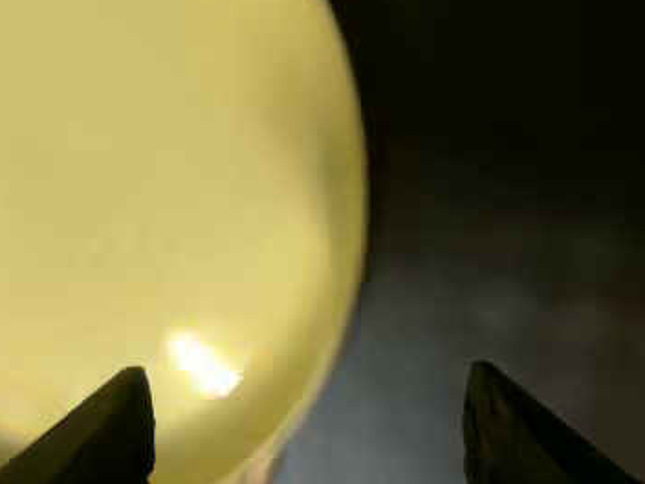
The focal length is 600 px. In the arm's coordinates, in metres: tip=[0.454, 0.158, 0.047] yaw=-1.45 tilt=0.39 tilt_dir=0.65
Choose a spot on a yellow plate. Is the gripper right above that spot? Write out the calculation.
Yellow plate: pixel (39, 140)
Going straight down, the gripper lands at: (339, 326)
Offset right in the image ~ -0.078 m
Offset up in the image ~ 0.044 m
Image right, in the arm's axes = (cos(yaw), sin(yaw)) = (cos(-1.45), sin(-1.45)) = (0.121, -0.993)
Image up, in the arm's axes = (-sin(yaw), cos(yaw)) = (0.993, 0.121)
Move = offset right * image right + offset up * image up = -0.078 * (0.121, -0.993) + 0.044 * (0.993, 0.121) = (0.034, 0.083) m
New position = tip + move = (0.454, 0.158) + (0.034, 0.083) = (0.488, 0.241) m
Length of the move = sqrt(0.034**2 + 0.083**2) = 0.090 m
Lined up (within 0.02 m)? 0.090 >= 0.02, so no
